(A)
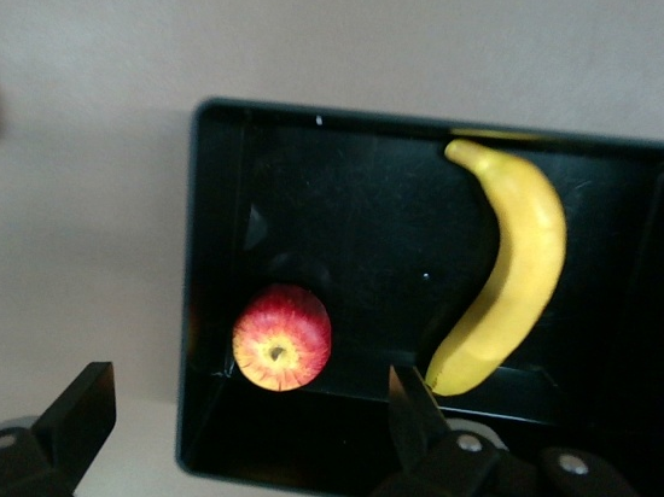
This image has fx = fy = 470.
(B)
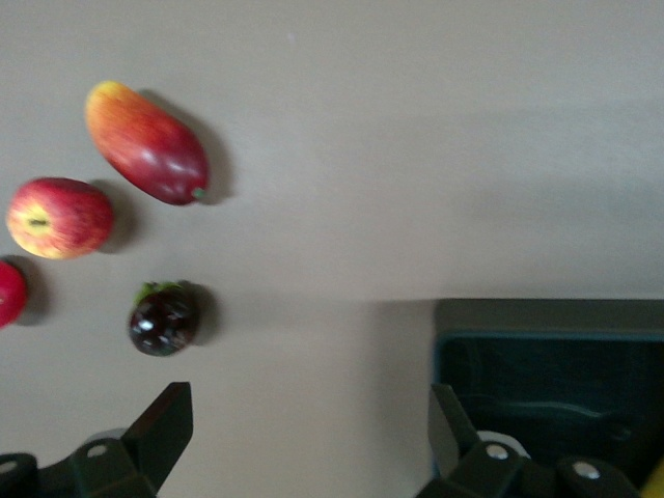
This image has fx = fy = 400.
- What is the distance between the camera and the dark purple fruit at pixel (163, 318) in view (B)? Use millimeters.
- approx. 339 millimeters
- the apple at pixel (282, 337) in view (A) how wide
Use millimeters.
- approx. 67 millimeters
